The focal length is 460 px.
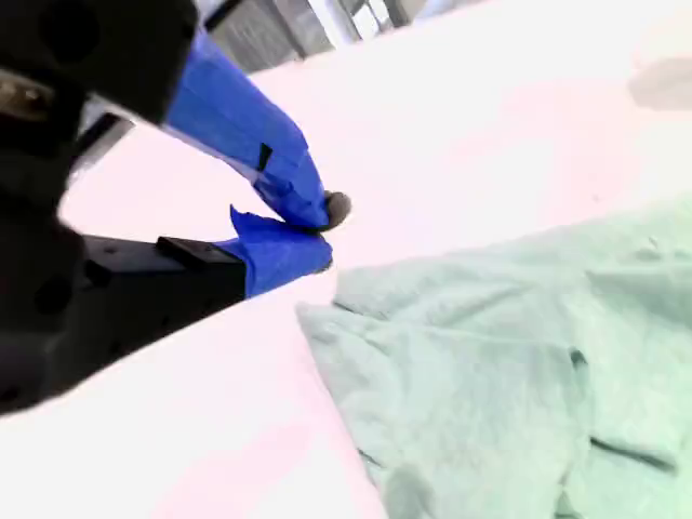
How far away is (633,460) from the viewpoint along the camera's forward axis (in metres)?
0.148

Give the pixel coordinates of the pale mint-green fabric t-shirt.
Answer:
(508, 368)
